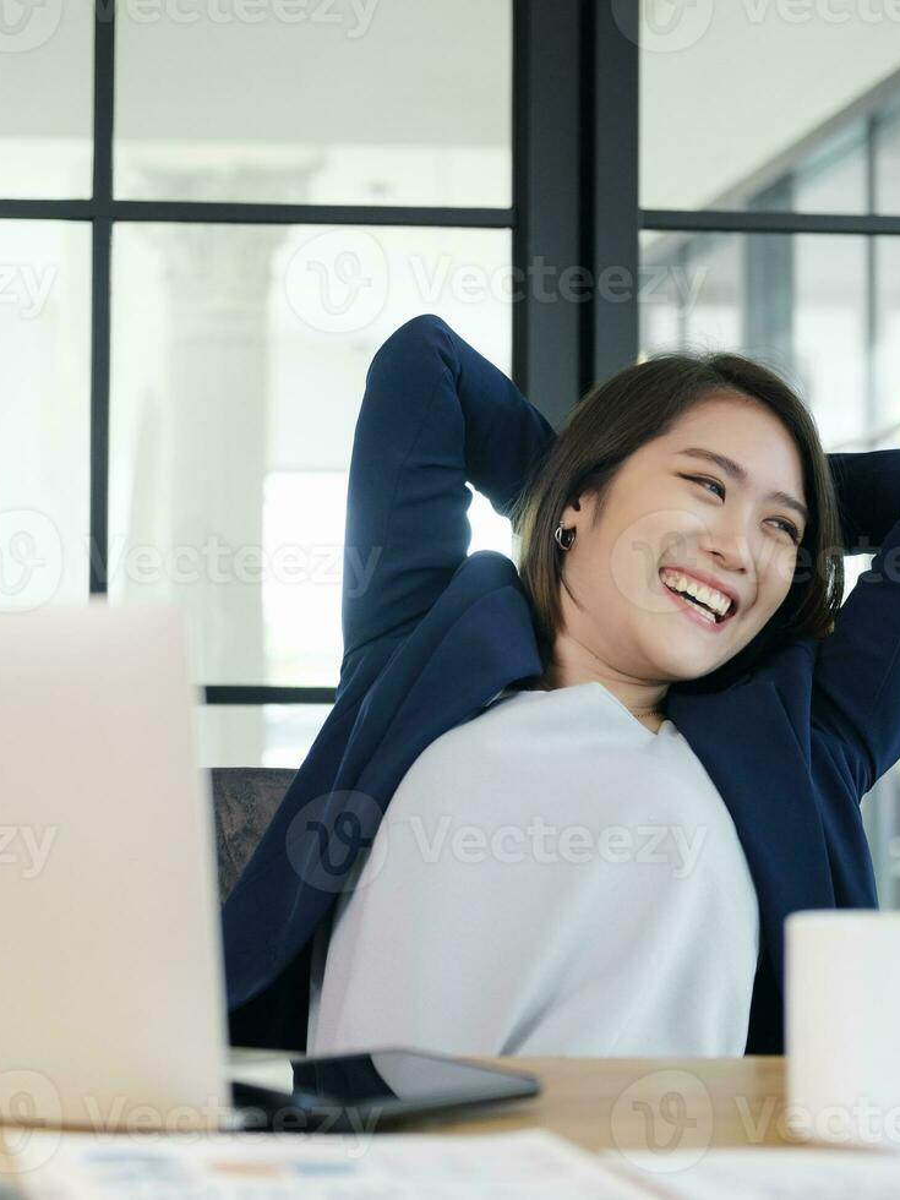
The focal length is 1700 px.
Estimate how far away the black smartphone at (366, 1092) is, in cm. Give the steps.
Opposite edges: (231, 1103), (535, 1078)
Physical size parallel to the image plane: about 13.4 cm
Size in pixels = sqrt((535 - 231)^2 + (1103 - 1078)^2) = 305 px
Depth = focal length * physical size / size in pixels = 1700 * 13.4 / 305 = 74.7 cm
